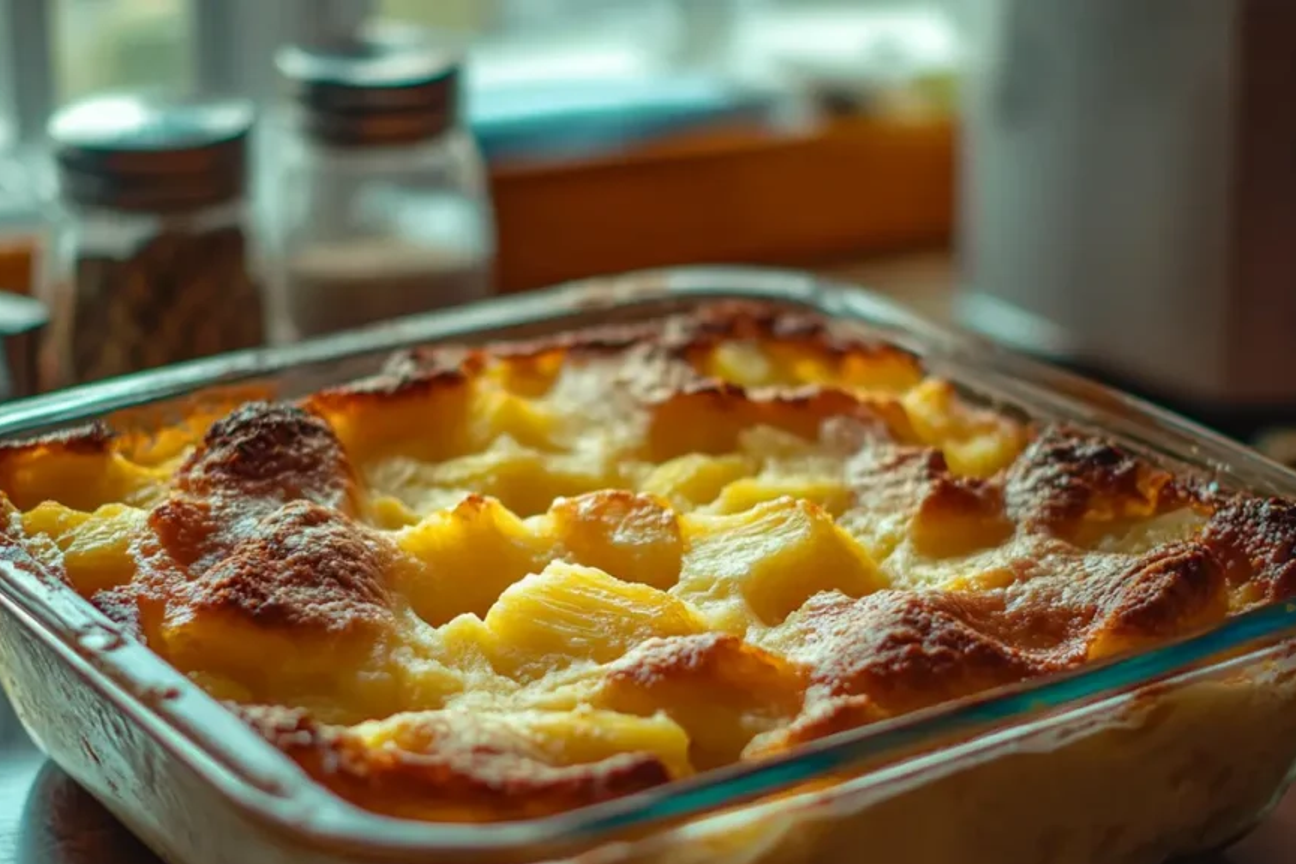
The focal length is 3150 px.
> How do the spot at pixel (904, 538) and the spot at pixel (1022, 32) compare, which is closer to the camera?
The spot at pixel (904, 538)
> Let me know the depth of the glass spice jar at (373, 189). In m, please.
Approximately 0.897 metres
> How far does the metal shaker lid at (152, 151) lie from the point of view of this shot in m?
Approximately 0.819 metres
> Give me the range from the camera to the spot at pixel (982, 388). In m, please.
Approximately 0.729 metres
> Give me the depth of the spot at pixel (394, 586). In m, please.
Approximately 0.637 metres
